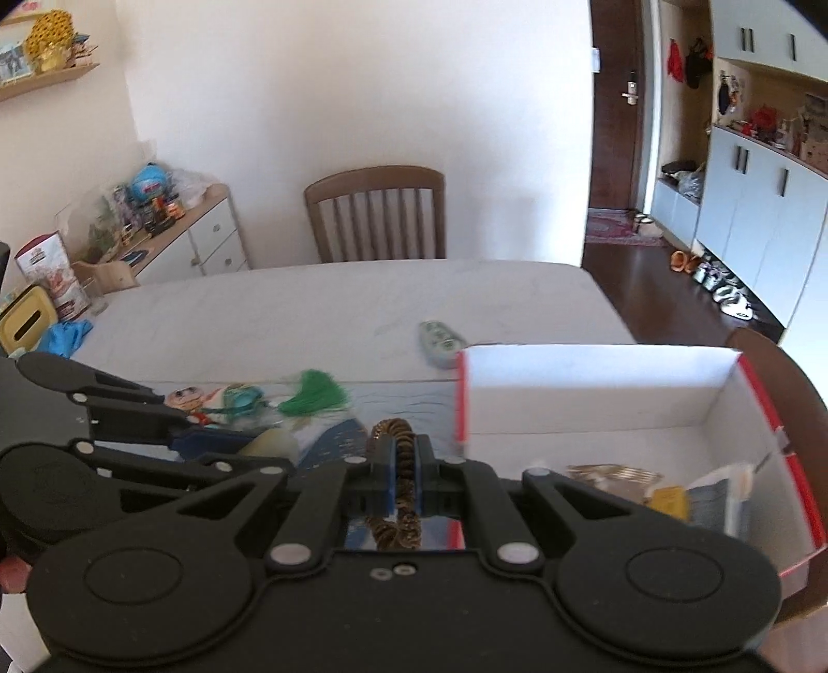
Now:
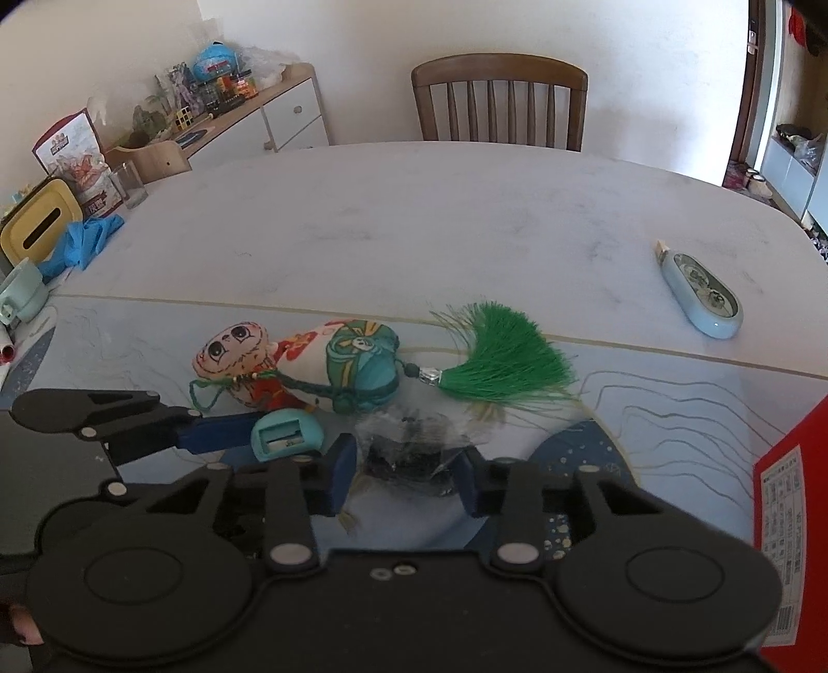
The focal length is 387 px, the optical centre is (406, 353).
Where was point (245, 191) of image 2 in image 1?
[181, 308]
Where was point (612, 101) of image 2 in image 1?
[475, 188]
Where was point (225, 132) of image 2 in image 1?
[162, 253]
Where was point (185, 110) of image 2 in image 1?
[128, 228]
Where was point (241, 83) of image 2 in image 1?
[172, 206]
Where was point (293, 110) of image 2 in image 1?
[213, 228]
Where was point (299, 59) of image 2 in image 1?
[217, 180]
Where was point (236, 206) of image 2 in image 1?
[176, 319]
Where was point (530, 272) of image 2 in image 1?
[336, 349]
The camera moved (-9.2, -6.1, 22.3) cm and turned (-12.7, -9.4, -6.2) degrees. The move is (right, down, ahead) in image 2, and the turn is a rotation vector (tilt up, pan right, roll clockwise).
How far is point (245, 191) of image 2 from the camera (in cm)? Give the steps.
Same point in image 1: (181, 308)
Lens distortion: too large to triangulate
Depth by eye ≈ 43.9 cm
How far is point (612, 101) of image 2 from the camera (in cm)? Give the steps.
Same point in image 1: (475, 188)
Lens distortion: too large to triangulate
Depth by eye ≈ 79.2 cm
